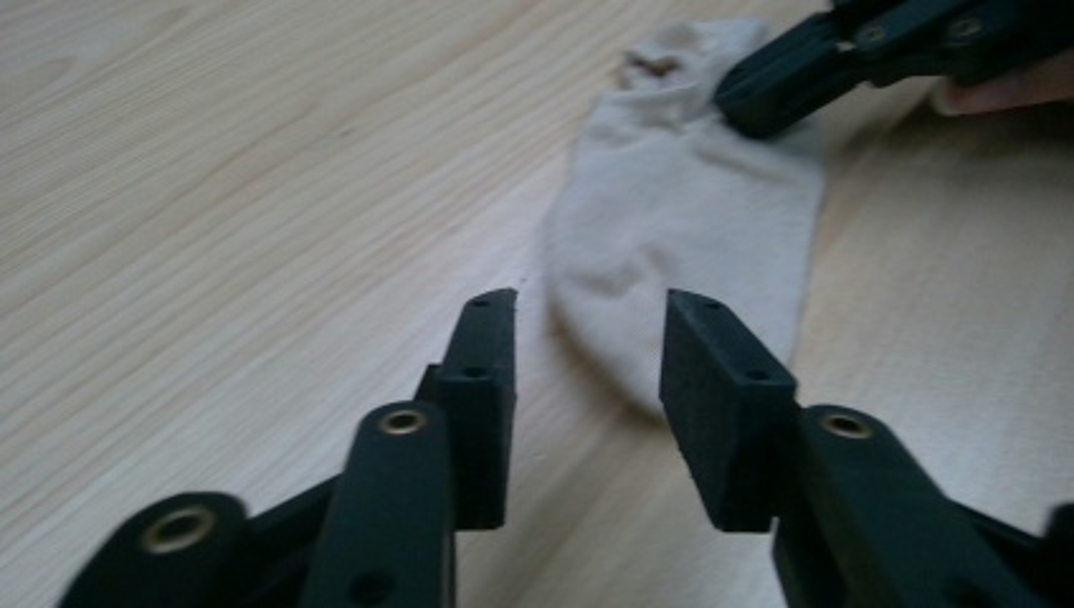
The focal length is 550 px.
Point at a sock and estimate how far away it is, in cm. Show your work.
Location: (685, 216)
Opposite edges: (560, 190), (812, 237)
Size in pixels = sqrt((812 - 560)^2 + (237 - 190)^2) = 256 px
Real size: about 8.1 cm
Depth = focal length * real size / size in pixels = 550 * 8.1 / 256 = 17.4 cm
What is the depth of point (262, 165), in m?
0.188
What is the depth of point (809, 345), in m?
0.154
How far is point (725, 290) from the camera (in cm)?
16.0
